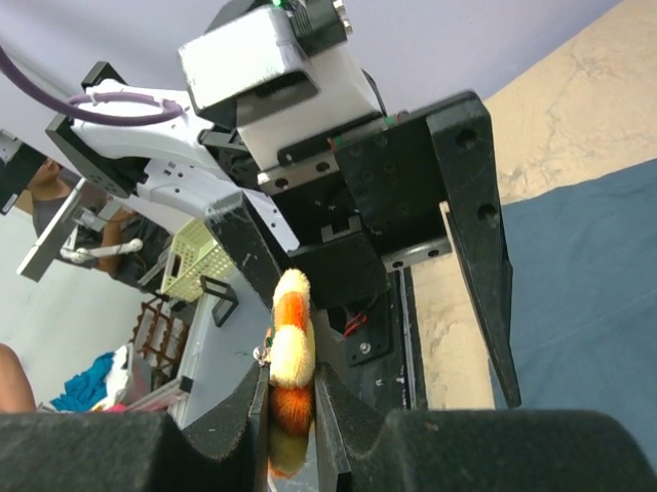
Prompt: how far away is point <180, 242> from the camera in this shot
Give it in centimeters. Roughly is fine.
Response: 116 centimeters

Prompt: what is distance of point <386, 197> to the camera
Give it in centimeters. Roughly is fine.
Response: 21 centimeters

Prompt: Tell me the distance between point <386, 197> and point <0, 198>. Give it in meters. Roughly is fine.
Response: 1.21 meters

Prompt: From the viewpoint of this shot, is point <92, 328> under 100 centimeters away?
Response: No

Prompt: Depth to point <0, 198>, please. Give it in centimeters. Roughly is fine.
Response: 106 centimeters

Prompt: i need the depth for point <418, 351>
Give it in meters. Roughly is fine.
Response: 0.52 meters

